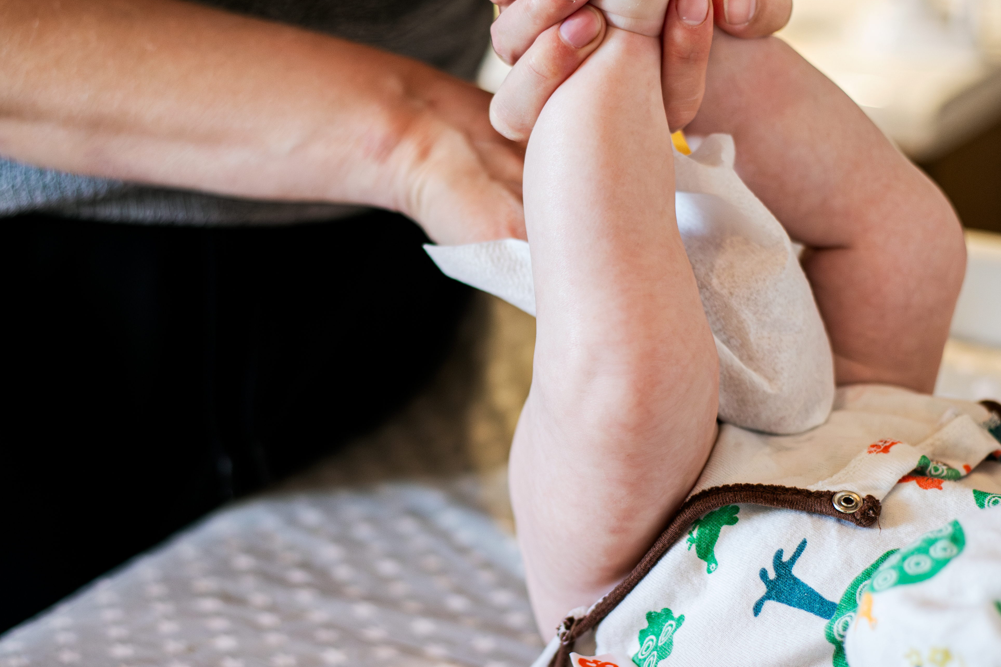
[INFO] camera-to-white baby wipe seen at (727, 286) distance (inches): 19.0
